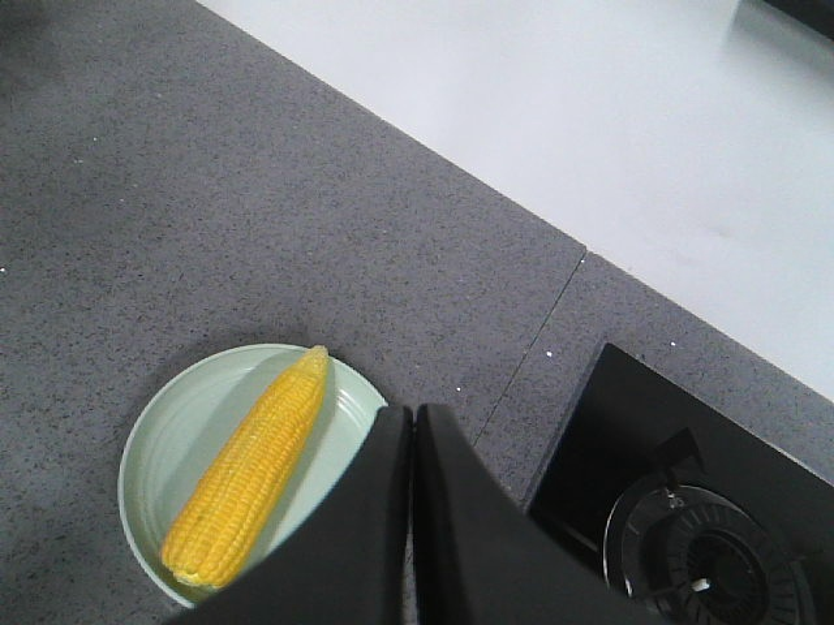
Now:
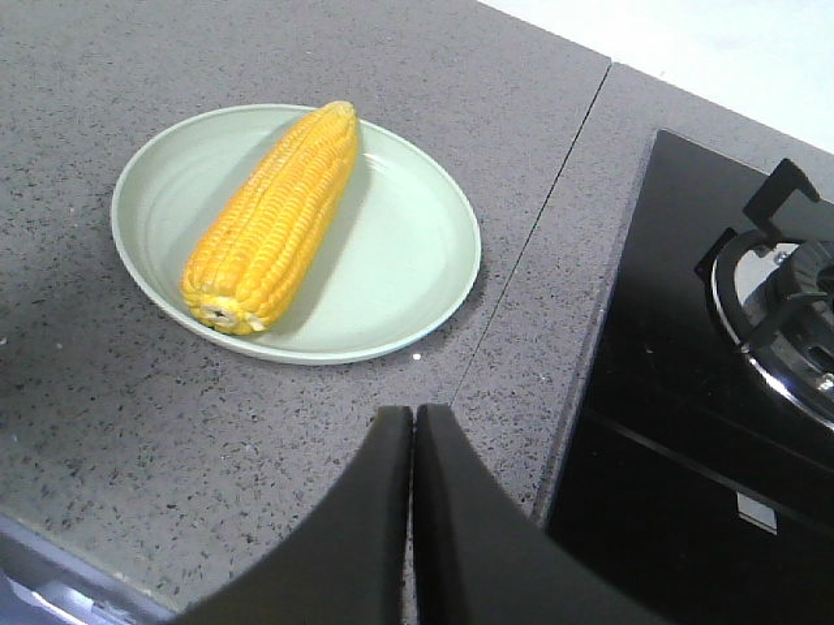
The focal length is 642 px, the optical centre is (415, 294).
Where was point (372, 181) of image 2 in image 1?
[335, 415]
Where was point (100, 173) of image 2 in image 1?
[119, 403]
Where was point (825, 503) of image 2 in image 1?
out of view
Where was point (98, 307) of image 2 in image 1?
[101, 549]
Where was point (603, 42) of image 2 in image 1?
[584, 229]
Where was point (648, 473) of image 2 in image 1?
out of view
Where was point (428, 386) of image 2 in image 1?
out of view
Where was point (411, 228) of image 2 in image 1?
hidden
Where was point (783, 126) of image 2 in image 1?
[732, 332]
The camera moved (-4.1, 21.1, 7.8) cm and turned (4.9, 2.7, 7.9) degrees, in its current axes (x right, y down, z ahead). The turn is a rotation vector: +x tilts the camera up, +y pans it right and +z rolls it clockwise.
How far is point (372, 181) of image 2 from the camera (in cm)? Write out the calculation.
Match in image 1: (335, 415)
Lens distortion: small
Without the rotation = (335, 415) rotated by (-4.9, -2.7, -7.9) degrees = (324, 486)
Shift in y = 486 - 181 = 305 px
Pixels from centre = 486 - 294 = 192 px
Depth = (focal length · move down - pixels from centre · move ahead) / shift = (642 · 21.1 - 192 · 7.8) / 305 = (13546.2 - 1497.6) / 305 = 12048.6 / 305 = 39.5 cm
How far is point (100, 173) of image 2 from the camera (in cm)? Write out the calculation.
Match in image 1: (119, 403)
Lens distortion: small
Without the rotation = (119, 403) rotated by (-4.9, -2.7, -7.9) degrees = (97, 507)
Shift in y = 507 - 173 = 334 px
Pixels from centre = 507 - 294 = 213 px
Depth = (focal length · move down - pixels from centre · move ahead) / shift = (642 · 21.1 - 213 · 7.8) / 334 = (13546.2 - 1661.4) / 334 = 11884.8 / 334 = 35.6 cm
